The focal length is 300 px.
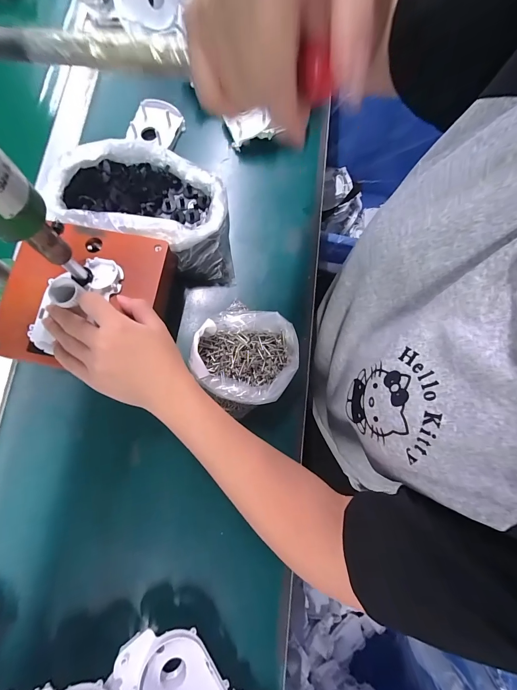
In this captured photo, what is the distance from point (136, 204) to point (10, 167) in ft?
0.74

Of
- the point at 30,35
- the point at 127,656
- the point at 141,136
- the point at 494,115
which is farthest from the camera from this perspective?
the point at 141,136

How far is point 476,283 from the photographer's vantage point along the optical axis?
20.8 cm

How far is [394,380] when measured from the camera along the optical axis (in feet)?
0.79

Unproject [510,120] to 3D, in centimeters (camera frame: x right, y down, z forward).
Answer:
(15.7, -14.0, 20.3)

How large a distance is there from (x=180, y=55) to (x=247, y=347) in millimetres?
230

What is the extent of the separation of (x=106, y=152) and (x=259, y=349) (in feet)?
1.01

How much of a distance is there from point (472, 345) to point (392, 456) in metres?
0.10

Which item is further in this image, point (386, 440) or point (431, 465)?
point (386, 440)

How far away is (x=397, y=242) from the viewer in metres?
0.26

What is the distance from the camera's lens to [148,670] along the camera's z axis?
0.25m

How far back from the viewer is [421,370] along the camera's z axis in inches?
8.99

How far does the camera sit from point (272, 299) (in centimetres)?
39.9

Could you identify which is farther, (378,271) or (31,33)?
(378,271)

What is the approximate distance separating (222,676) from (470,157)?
488 mm

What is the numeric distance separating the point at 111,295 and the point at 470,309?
308mm

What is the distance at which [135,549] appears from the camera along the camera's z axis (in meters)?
0.30

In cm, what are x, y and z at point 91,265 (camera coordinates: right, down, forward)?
(-17.2, -8.0, 30.0)

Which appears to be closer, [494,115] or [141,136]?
[494,115]

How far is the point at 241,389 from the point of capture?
0.30 meters

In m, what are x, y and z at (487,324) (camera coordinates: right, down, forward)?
(0.151, -0.013, 0.209)

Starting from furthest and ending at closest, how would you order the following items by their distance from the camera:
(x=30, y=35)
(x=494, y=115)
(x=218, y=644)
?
(x=218, y=644), (x=494, y=115), (x=30, y=35)

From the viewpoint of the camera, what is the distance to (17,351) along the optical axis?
277mm
